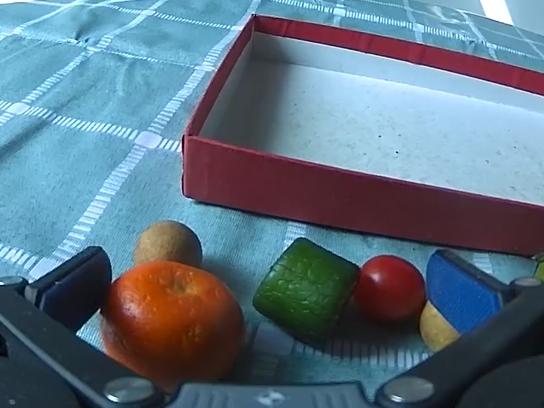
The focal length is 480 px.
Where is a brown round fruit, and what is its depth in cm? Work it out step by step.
Position in the image: (168, 243)
Edges: (136, 242), (200, 244)
Apparent size = sqrt((200 - 136)^2 + (244 - 242)^2) = 64 px
Actual size ≈ 2.3 cm
Depth = focal length * actual size / apparent size = 480 * 2.3 / 64 = 17.2 cm
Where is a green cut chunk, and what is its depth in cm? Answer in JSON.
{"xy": [305, 297], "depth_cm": 14.9}
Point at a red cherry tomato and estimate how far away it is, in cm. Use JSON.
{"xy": [388, 287], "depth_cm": 16.2}
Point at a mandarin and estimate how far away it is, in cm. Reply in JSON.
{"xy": [173, 318], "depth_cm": 12.0}
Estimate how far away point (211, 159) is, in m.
0.198
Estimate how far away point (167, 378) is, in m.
0.117
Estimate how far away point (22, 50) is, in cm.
33.2
